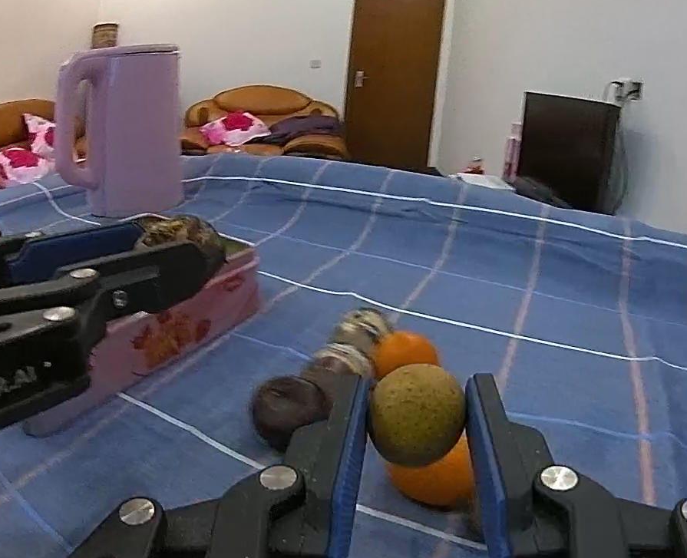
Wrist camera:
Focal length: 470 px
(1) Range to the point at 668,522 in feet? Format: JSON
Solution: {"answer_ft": 0.2}
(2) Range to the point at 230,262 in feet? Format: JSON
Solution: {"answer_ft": 1.0}
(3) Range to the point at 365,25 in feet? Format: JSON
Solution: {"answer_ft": 13.2}
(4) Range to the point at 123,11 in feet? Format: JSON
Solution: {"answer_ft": 12.4}
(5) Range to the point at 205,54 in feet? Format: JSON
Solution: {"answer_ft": 13.1}
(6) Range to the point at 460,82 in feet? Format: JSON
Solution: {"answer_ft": 12.1}
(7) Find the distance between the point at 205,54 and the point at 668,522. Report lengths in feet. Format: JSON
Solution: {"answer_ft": 15.4}
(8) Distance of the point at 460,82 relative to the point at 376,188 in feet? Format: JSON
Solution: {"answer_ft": 12.0}
